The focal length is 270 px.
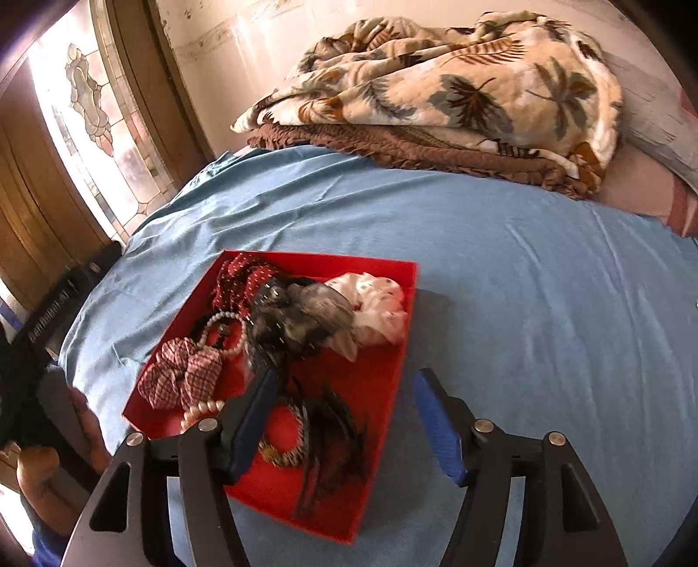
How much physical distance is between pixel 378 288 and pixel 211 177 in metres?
0.584

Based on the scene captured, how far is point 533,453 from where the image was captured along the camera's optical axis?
0.060 metres

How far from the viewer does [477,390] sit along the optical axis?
0.623 ft

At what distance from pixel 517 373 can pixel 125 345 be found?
17.76 inches

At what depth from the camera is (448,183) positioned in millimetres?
395

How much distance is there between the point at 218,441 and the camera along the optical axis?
0.065 meters

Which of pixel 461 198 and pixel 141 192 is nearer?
pixel 461 198

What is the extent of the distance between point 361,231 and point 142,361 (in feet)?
1.071

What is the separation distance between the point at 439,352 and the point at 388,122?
0.412 meters

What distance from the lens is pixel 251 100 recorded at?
77.1 cm

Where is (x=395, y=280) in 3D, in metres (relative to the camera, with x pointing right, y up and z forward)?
(0.050, 0.020, 0.259)

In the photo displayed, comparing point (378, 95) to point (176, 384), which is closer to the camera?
point (176, 384)

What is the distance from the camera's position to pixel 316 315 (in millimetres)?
181

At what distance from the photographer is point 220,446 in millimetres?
63

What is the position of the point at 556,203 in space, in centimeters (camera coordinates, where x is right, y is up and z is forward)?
(35.9, 16.7, 32.6)

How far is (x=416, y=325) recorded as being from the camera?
241mm

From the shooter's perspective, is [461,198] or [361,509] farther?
[461,198]

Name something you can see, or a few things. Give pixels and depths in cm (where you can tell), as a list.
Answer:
- red tray (395, 345)
- beaded bracelet (284, 441)
- blue bedsheet (524, 305): 22.9 cm
- leaf-print blanket (458, 87): 30.0 cm
- grey sheer scrunchie (301, 323): 17.7 cm
- white dotted scrunchie (375, 310): 20.8 cm
